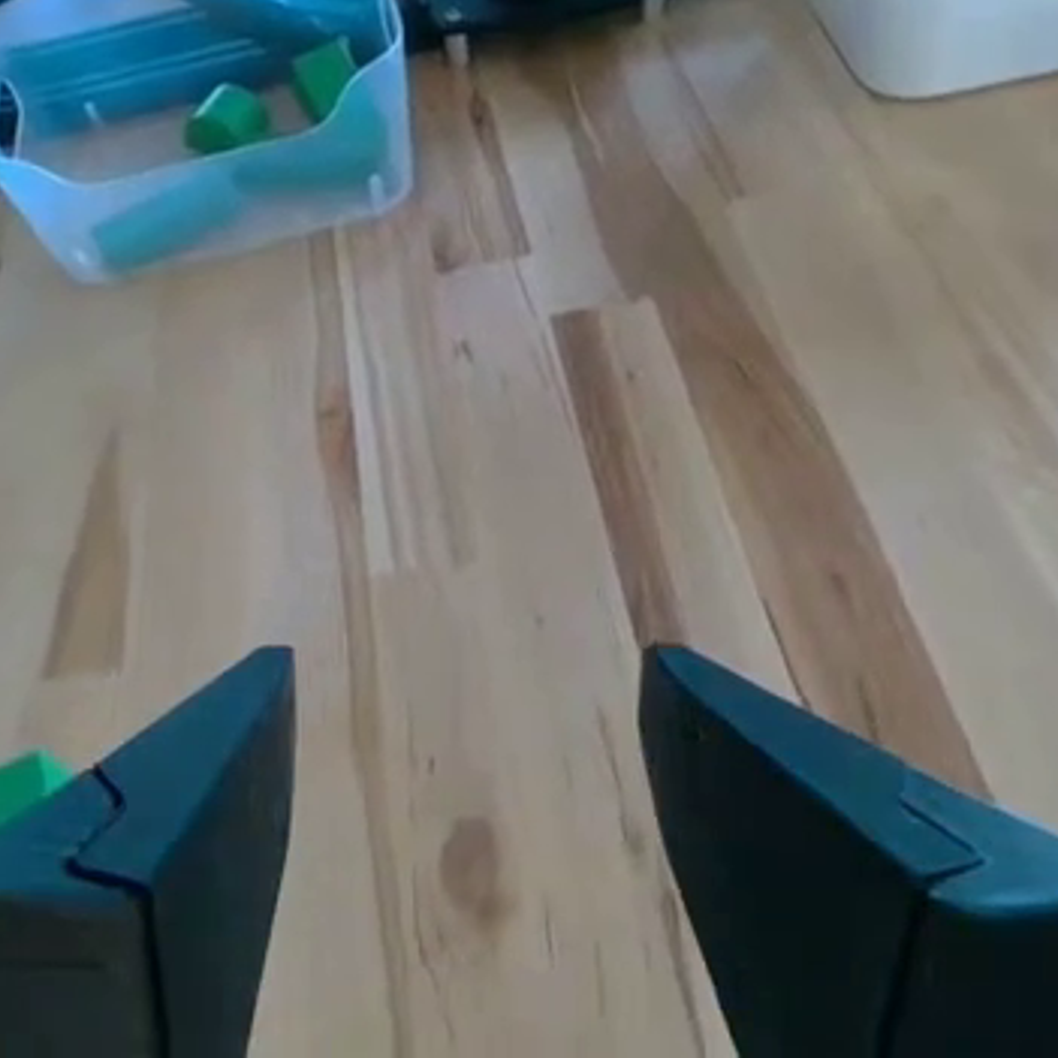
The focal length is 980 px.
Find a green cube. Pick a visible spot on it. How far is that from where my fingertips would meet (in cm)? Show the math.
Where the fingertips would meet: at (483, 684), depth ≈ 10.9 cm
Green cube: at (230, 122), depth ≈ 50.5 cm
Forward = object depth − fingertip depth = 50.5 − 10.9 = 39.6 cm
Right of the fingertips ≈ -9.2 cm
Down from the fingertips ≈ -22.3 cm
Straight-line distance = √(forward² + right² + down²) = √(39.6² + (-9.2)² + (-22.3)²) = 46.4 cm
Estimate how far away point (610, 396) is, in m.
0.388
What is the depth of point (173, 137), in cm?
52.9
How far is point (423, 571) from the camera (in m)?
0.358
